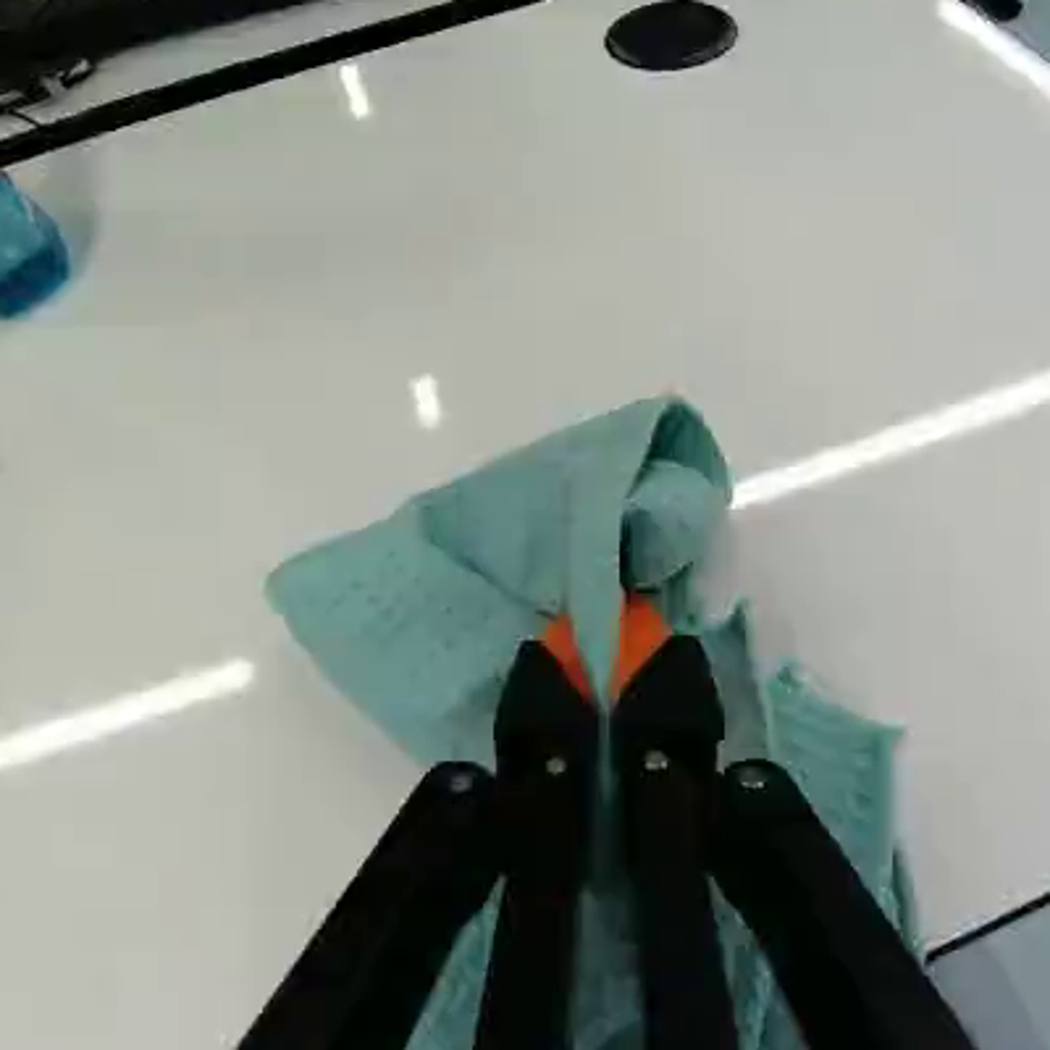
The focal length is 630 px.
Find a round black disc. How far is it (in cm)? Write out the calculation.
Location: (673, 35)
Edge pixels: (607, 35), (736, 35)
Size in the image = 736 - 607 = 129 px
Physical size: about 8.8 cm
Depth = focal length * physical size / size in the image = 630 * 8.8 / 129 = 43.0 cm
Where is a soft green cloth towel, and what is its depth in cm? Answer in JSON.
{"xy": [410, 607], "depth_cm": 19.2}
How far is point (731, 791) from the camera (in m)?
0.123
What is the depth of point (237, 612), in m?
0.247
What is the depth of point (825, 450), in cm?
26.0
